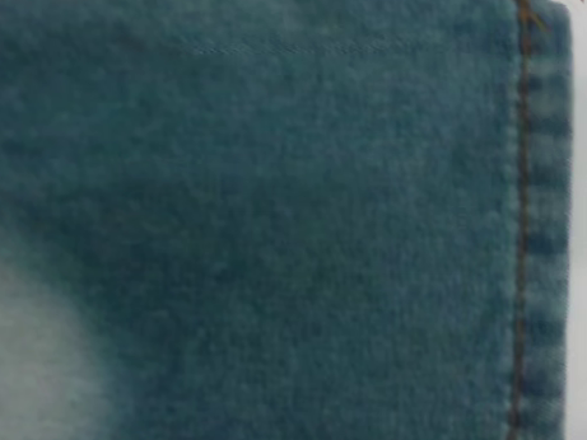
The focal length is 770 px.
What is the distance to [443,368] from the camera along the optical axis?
0.207 m

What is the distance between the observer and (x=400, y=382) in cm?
20.7

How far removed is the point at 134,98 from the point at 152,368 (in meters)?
0.079

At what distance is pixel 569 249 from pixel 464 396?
0.051 meters

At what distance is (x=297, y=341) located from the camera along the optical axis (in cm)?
21.2

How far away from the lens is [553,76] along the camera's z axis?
0.722 feet

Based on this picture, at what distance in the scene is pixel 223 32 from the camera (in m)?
0.227

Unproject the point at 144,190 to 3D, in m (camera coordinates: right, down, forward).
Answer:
(-0.044, -0.009, 0.227)

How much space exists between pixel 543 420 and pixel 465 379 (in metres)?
0.022

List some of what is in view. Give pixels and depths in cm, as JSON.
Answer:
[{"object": "stitched hem", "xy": [534, 244], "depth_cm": 21.4}]

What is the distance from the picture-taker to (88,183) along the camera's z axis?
228mm

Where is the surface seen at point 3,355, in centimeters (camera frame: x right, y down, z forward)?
(-8.1, 3.8, 21.7)

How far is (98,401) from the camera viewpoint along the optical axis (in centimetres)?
21.1

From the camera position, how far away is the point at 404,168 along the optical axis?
22.2 centimetres

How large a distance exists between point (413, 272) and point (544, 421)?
0.052 meters
